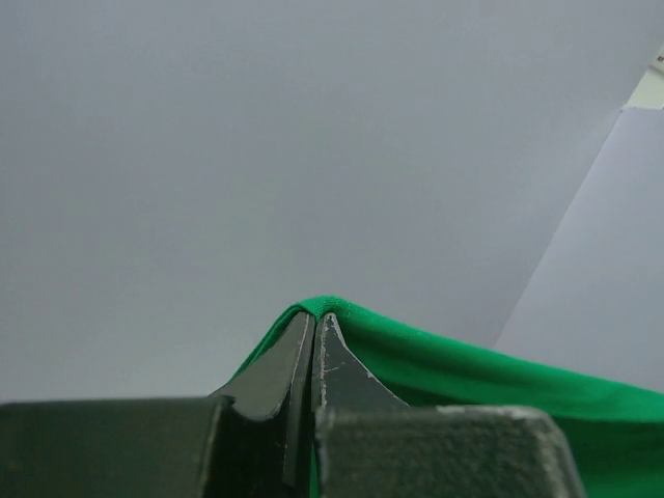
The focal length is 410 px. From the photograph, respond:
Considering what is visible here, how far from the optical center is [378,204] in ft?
2.376

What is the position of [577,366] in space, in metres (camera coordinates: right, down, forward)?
(0.529, 0.254, 0.887)

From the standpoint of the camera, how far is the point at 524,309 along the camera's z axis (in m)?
1.017

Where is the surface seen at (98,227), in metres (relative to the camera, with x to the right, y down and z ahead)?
(-0.334, -0.034, 0.557)

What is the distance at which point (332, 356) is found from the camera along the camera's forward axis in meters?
0.098

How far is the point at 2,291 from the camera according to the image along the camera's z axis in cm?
54.3

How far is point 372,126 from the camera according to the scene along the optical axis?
65.2 cm

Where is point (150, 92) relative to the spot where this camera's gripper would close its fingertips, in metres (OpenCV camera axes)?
(-0.232, -0.228, 0.364)

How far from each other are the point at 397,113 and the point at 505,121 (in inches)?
9.47

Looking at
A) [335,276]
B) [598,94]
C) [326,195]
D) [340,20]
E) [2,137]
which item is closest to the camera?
[2,137]

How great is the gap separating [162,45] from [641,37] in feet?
2.968

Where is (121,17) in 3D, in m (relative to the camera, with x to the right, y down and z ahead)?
(-0.254, -0.275, 0.468)

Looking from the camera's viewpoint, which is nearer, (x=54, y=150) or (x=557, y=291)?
(x=54, y=150)

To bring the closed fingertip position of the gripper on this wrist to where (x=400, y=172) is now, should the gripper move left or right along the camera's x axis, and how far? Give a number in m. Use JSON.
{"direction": "right", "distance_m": 0.118}

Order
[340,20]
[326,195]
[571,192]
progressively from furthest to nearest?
[571,192], [326,195], [340,20]

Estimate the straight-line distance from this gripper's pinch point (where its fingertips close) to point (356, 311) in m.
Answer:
0.022

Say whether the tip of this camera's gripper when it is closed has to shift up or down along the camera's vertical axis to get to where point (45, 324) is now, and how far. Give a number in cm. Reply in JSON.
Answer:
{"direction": "down", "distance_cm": 8.0}

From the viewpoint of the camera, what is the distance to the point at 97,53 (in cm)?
47.4

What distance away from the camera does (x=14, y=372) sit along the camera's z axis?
0.595 m

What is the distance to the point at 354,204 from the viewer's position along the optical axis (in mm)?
704

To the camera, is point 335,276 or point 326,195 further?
point 335,276

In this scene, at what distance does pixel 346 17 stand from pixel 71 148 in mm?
405

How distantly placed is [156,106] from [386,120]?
0.344m

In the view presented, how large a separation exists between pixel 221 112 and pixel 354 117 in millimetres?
202

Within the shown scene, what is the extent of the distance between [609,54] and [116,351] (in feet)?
3.484

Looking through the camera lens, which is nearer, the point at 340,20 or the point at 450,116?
the point at 340,20

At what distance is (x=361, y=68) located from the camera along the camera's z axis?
60.3 centimetres
